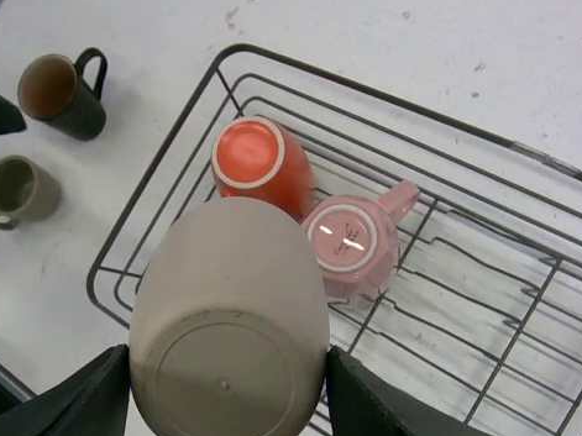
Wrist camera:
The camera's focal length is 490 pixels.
Of the two sideways gaps around the rack at x=493, y=325, is the gap to the left border the larger one? Answer: Yes
If the image were cropped to keep only x >= width / 2, would the part of the rack at x=493, y=325 be cut out? Answer: No
If you sort the orange cup at x=260, y=162 and the dark brown-black cup at x=53, y=93 by negative x ascending, which is at index 0, the dark brown-black cup at x=53, y=93 or the orange cup at x=260, y=162? Answer: The orange cup
Which direction, left or right as seen in the image, should the pink cup at x=352, y=232 be nudged to get it farther from the handle at x=89, y=53? Answer: Right
Suppose the picture is spun 180°: on which side of the dark brown-black cup at x=53, y=93 does the orange cup at x=260, y=162 land, left or right? Answer: Left
Turned a quarter turn counterclockwise, would the handle at x=89, y=53 sit above the pink cup at x=352, y=232 in the picture? Answer: No
